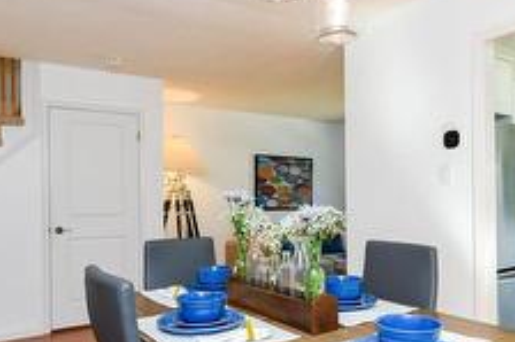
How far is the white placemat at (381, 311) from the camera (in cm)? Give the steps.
Edges: (340, 325), (409, 305)
Physical size ~ 24.2 cm
Size in pixels = sqrt((409 - 340)**2 + (325 - 305)**2) = 72 px
Focal length ~ 480 px
Distance = focal length * physical size / size in pixels = 480 * 24.2 / 72 = 161.3 cm
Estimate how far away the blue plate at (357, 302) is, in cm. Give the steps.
Edges: (338, 308), (376, 298)
Physical size ~ 14.1 cm
Size in pixels = sqrt((376 - 338)**2 + (308 - 298)**2) = 39 px
Distance = focal length * physical size / size in pixels = 480 * 14.1 / 39 = 173.5 cm
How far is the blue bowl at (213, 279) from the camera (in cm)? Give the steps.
Edges: (196, 277), (231, 277)
Physical size ~ 13.6 cm
Size in pixels = 231 - 196 = 35 px
Distance = focal length * physical size / size in pixels = 480 * 13.6 / 35 = 186.5 cm
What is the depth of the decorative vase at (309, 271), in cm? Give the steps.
Edges: (308, 236), (314, 298)
Physical size ~ 20.1 cm
Size in pixels = sqrt((314 - 308)**2 + (298 - 236)**2) = 62 px
Distance = focal length * physical size / size in pixels = 480 * 20.1 / 62 = 155.6 cm
